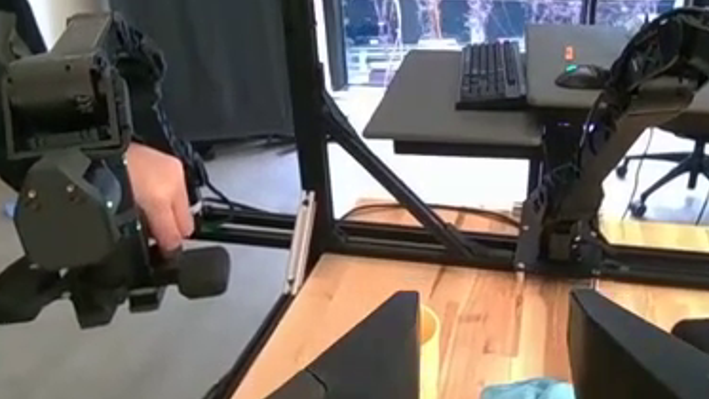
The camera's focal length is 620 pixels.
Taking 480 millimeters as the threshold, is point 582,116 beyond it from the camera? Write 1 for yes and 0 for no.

1

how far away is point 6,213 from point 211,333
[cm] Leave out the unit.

151.0

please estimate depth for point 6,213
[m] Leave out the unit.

3.120

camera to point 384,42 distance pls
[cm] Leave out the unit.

400.7

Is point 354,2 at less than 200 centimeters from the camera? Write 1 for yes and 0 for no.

0

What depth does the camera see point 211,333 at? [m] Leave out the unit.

2.197

